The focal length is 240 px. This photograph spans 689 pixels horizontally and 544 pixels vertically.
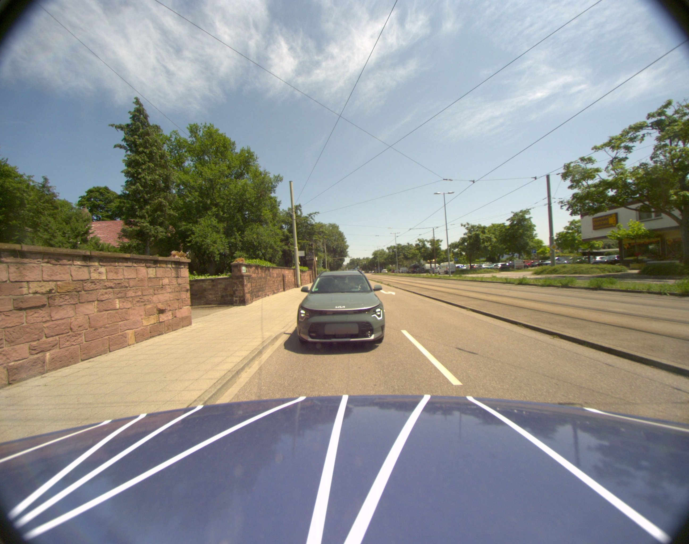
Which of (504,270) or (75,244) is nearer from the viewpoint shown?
(75,244)

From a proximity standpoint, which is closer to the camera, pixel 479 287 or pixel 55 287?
pixel 55 287

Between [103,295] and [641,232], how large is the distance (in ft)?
120

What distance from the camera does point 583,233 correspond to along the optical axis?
94.9ft

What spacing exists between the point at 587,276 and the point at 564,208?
6024mm

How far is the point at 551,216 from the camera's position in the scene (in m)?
25.4

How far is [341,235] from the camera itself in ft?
252

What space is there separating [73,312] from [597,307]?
44.3 feet

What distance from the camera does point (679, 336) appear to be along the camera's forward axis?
16.0 ft

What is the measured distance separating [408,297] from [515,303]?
5.63 m

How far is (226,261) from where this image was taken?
42.2 meters

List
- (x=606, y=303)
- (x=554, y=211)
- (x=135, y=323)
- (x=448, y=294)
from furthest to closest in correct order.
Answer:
1. (x=554, y=211)
2. (x=448, y=294)
3. (x=606, y=303)
4. (x=135, y=323)

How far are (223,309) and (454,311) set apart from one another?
33.8 ft

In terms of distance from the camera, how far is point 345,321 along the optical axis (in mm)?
4464

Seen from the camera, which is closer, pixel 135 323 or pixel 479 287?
pixel 135 323

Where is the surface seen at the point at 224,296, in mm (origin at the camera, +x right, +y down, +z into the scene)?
(-5987, 1074, 11959)

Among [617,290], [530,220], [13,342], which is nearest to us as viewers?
[13,342]

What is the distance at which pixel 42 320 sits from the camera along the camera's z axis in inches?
146

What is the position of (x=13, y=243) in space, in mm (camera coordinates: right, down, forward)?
(-32623, -3019, 23784)

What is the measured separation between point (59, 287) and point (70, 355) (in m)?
1.14

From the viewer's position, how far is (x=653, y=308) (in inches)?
290

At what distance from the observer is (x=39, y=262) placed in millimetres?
3677

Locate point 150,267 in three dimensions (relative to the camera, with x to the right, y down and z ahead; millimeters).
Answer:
(-4721, -165, 5838)
